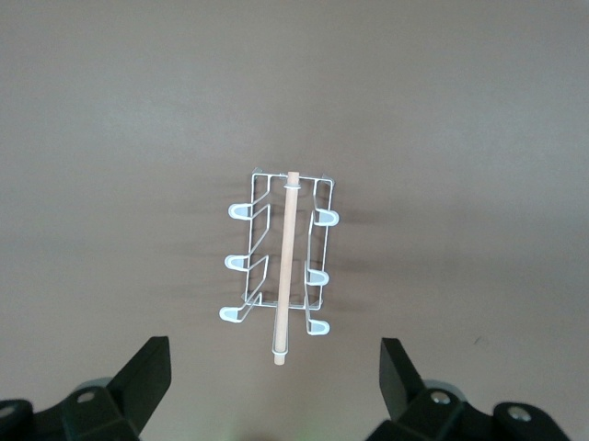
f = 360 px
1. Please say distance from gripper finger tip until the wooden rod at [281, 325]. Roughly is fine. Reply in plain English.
It's 30 centimeters.
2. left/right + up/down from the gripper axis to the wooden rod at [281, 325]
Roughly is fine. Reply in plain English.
It's 1 centimeter left and 9 centimeters down.
